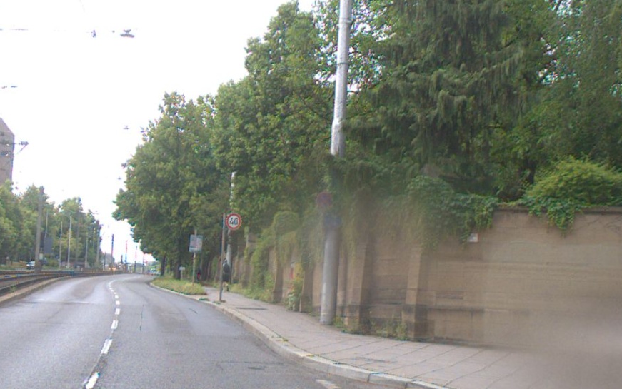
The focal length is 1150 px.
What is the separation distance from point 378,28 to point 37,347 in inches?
792

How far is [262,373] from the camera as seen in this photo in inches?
628

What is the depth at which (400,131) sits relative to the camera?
26296 millimetres

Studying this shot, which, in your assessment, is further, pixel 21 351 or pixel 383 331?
pixel 383 331

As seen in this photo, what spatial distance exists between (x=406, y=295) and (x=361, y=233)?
6.73ft

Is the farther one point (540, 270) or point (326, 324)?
point (326, 324)

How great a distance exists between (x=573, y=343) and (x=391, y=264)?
4.24 m

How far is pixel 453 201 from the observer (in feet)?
77.5

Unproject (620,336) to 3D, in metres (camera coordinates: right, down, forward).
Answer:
(6.02, 2.64, 22.61)

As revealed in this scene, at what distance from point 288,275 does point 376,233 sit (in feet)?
54.7

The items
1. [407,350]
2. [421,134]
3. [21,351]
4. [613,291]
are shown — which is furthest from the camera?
[421,134]

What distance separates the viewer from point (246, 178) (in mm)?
65512

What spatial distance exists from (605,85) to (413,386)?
13.1 meters

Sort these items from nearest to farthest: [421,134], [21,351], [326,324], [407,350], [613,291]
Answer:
[21,351] < [407,350] < [613,291] < [421,134] < [326,324]

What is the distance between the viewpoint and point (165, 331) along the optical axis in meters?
24.0

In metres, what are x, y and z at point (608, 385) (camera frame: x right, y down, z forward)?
(4.36, 2.67, 17.01)

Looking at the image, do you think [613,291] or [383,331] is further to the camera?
[383,331]

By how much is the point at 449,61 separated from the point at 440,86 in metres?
2.18

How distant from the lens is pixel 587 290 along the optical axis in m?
22.9

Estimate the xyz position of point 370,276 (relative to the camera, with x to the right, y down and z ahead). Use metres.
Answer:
(1.29, 1.72, 25.32)

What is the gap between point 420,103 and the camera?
2517 centimetres

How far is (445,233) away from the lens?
23762 mm

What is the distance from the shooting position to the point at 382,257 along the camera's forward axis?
25.3 meters
